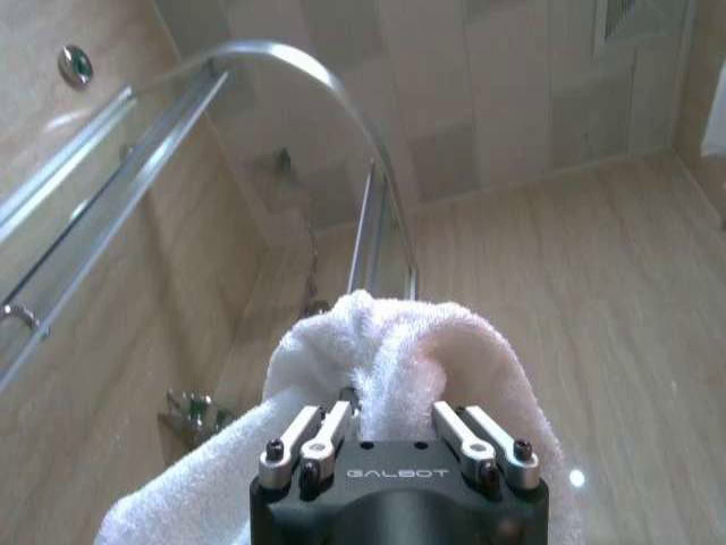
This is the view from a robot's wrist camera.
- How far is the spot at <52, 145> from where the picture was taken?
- 106.6 cm
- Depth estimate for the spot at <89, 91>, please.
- 118.5 cm
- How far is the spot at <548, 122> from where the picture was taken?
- 151.3 cm
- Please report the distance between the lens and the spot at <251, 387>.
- 150.4 cm
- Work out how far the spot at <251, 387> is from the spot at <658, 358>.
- 140.8 cm
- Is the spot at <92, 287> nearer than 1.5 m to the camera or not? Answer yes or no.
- Yes
